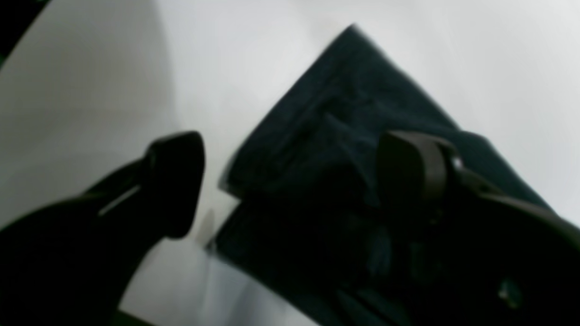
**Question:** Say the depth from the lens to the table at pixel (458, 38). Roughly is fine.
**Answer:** 21 cm

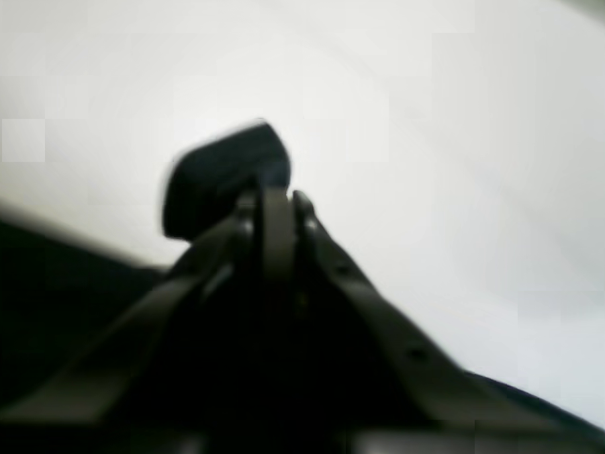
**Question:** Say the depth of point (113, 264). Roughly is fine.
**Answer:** 22 cm

